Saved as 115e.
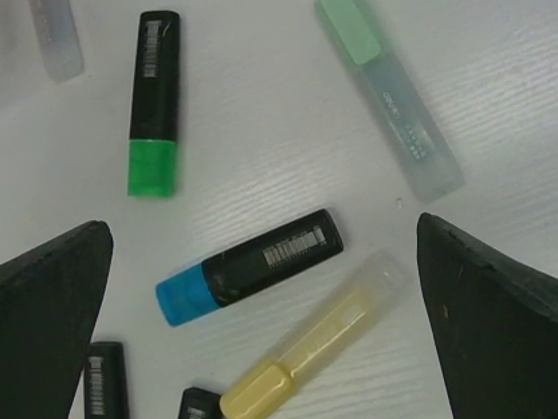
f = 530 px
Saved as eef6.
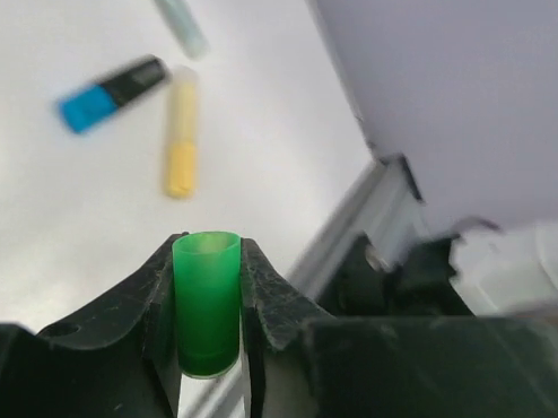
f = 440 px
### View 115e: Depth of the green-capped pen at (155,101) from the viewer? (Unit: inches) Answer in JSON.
{"estimate_in": 11.5}

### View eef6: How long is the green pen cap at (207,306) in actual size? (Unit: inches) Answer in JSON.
{"estimate_in": 1.6}

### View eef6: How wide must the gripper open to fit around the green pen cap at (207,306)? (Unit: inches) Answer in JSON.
{"estimate_in": 0.5}

